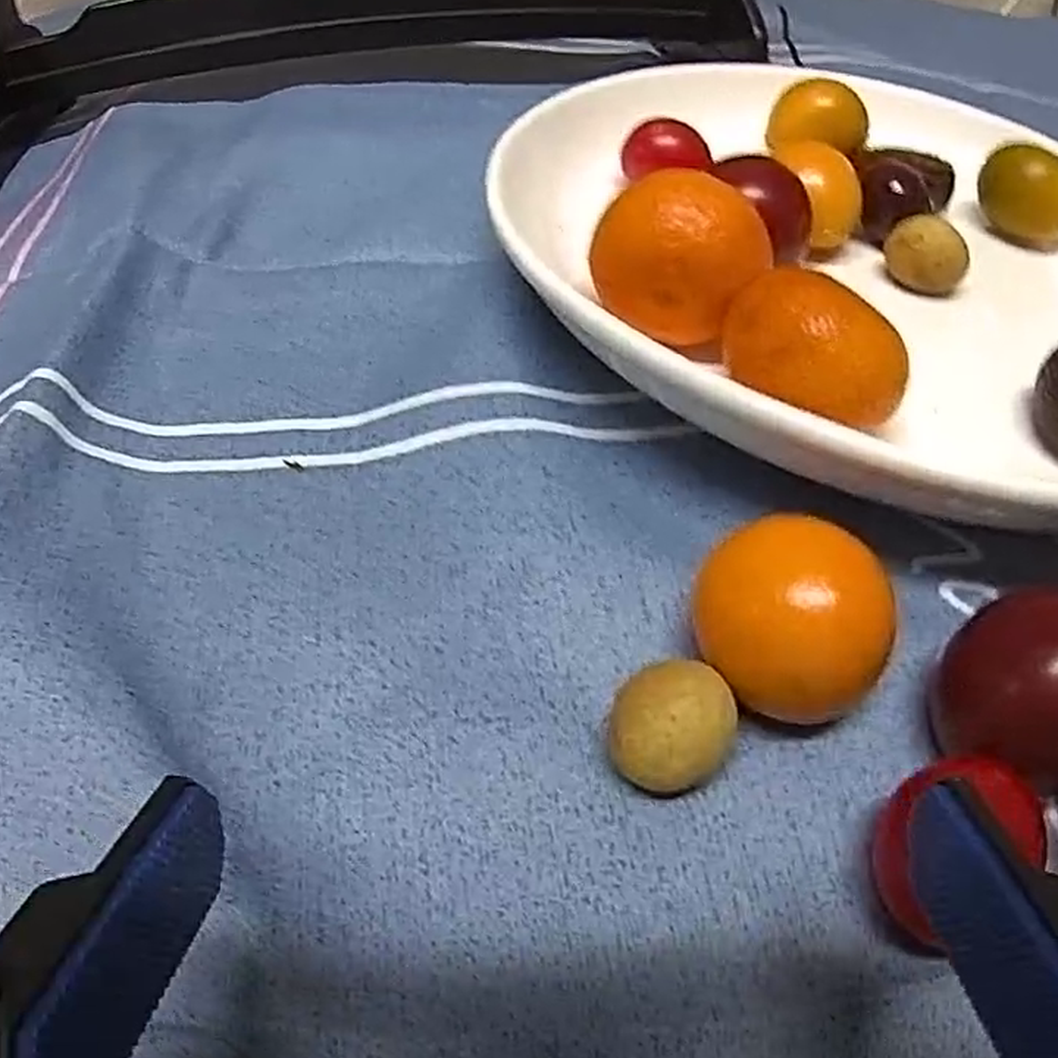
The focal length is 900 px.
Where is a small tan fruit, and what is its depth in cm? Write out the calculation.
Pixel: (675, 709)
Edge pixels: (649, 792), (693, 660)
Apparent size = sqrt((693 - 649)^2 + (792 - 660)^2) = 139 px
True size ≈ 2.4 cm
Distance = focal length * true size / apparent size = 900 * 2.4 / 139 = 15.5 cm
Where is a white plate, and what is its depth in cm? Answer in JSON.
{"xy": [977, 324], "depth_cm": 25.5}
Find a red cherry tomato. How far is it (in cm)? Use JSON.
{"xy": [659, 144], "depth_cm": 27.2}
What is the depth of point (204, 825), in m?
0.108
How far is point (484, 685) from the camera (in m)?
0.172
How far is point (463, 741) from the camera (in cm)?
16.3
